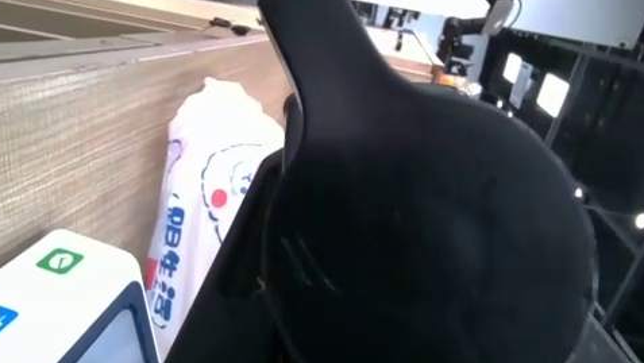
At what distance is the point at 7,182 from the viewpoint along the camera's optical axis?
0.217 metres

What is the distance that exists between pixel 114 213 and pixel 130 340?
0.106m

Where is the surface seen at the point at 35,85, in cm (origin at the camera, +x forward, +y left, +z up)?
(22.1, 14.4, 4.8)

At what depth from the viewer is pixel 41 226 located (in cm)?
24.7

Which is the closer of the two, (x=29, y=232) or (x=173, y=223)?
(x=29, y=232)

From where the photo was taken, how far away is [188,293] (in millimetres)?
336

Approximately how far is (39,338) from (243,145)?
0.201 metres

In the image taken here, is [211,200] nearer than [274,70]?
Yes

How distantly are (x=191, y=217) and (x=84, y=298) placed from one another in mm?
125

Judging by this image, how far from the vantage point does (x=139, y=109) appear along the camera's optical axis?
323mm

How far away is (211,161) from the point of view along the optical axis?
1.129 feet

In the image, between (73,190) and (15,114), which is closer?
(15,114)

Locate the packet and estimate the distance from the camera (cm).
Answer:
(209, 194), 33.6 cm

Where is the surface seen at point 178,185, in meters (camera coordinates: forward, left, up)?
(0.347, 0.112, -0.003)

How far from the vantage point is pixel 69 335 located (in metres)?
0.199

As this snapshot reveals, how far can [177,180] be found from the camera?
348 millimetres

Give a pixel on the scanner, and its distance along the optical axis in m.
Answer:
[39,336], 0.191 m

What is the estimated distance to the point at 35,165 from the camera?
0.232m

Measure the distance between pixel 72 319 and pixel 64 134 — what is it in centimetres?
10.6
